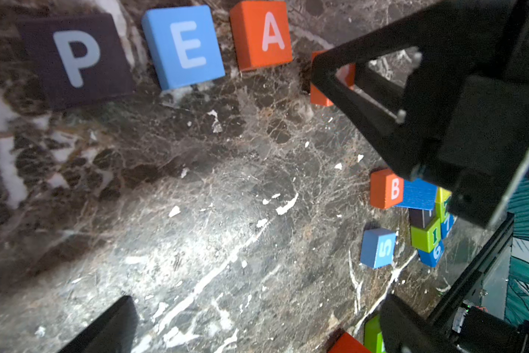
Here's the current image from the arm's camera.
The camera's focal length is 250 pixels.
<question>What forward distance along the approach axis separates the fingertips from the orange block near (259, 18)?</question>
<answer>8.8 cm</answer>
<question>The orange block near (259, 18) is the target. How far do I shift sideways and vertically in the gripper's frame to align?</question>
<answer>right: 0.1 cm and up: 9.4 cm</answer>
